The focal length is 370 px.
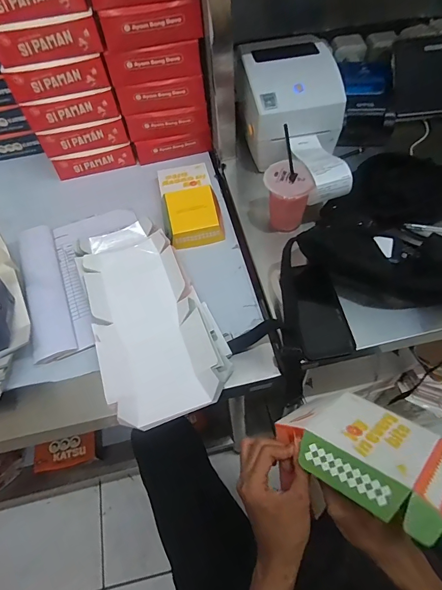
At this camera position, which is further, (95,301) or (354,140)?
(354,140)

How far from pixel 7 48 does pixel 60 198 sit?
29.7 centimetres

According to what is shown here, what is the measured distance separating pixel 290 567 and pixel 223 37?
0.76 meters

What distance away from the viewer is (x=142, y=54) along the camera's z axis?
0.70 meters

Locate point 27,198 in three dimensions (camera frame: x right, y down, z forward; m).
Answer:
(-0.445, -0.221, 0.862)

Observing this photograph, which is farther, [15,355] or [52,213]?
[52,213]

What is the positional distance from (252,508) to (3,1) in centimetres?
80.4

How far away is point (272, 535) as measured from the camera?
0.37 m

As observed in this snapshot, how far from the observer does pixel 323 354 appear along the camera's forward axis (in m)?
0.74

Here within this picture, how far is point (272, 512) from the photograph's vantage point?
369 millimetres

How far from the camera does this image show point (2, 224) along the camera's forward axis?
2.735 feet

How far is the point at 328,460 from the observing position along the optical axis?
37.2cm

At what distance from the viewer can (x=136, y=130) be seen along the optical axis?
81.5cm

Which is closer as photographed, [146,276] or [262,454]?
[262,454]

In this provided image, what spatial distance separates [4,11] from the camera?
60.3 centimetres

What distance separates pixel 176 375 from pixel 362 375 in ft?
1.70

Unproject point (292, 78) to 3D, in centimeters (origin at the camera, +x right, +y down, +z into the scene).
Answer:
(13.3, -40.7, 70.3)

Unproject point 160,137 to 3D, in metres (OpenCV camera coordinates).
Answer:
(-0.136, -0.353, 0.842)

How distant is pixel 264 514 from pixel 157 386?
0.24m

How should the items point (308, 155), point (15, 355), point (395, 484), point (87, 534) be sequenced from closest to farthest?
point (395, 484), point (15, 355), point (308, 155), point (87, 534)

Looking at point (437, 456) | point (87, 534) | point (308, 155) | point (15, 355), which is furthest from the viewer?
point (87, 534)

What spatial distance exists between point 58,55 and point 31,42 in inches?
1.70

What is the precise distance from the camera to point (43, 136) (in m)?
0.78
